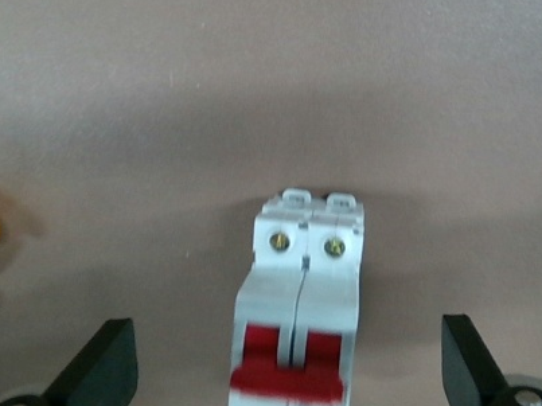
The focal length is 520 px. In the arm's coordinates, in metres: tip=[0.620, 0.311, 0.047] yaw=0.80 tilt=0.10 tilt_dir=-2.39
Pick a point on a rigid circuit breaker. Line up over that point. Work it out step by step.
Rigid circuit breaker: pixel (296, 328)
Going straight down, the gripper lands at: (289, 325)
Gap right in the image ≈ 0.005 m
Gap up in the image ≈ 0.006 m
Image right, in the arm's axes = (cos(yaw), sin(yaw)) = (cos(0.80), sin(0.80)) = (0.697, 0.717)
Image up, in the arm's axes = (-sin(yaw), cos(yaw)) = (-0.717, 0.697)
Move = gap right * image right + gap up * image up = 0.005 * (0.697, 0.717) + 0.006 * (-0.717, 0.697) = (-0.001, 0.008) m
Goal = tip + move = (0.620, 0.311) + (-0.001, 0.008) = (0.619, 0.319) m
Length of the move = sqrt((-0.001)^2 + 0.008^2) = 0.008 m
Lined up before the move (within 0.02 m)? 0.008 < 0.02, so yes
